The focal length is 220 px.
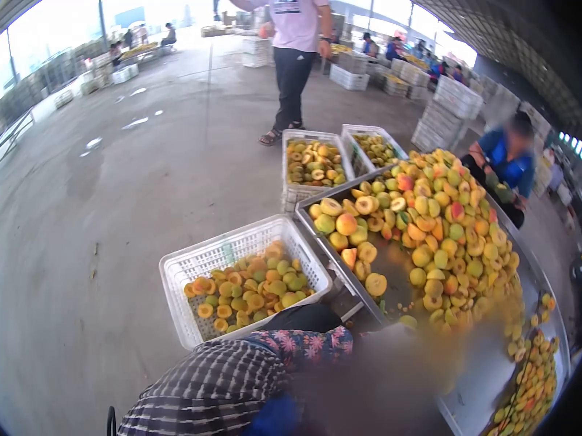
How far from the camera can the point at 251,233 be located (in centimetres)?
86.2

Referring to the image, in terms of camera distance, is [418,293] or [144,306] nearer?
[418,293]

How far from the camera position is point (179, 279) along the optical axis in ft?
2.67

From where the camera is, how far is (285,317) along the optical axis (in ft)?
1.81

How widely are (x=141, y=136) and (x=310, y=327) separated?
215.2 cm

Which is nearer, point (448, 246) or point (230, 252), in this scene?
point (448, 246)

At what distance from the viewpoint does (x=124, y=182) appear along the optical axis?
121.7 centimetres

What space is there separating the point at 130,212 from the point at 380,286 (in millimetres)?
1336

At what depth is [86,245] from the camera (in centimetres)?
88.6

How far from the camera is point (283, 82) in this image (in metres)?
1.31

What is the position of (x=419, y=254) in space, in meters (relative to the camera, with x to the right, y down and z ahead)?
(0.416, 0.119, 0.633)

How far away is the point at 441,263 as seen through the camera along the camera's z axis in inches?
22.09

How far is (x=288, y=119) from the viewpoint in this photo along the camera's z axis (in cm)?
161.9

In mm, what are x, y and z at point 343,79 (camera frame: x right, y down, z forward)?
(809, -1991, 2744)

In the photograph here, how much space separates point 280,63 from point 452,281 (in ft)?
5.02

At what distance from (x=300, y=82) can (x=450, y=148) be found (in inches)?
72.43

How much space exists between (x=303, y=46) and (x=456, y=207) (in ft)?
4.17

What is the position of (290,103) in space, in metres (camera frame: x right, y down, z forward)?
(0.014, -0.828, 1.475)

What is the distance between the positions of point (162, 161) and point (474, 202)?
182.4 cm

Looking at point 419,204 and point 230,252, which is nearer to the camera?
point 419,204

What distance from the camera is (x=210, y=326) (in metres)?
0.80
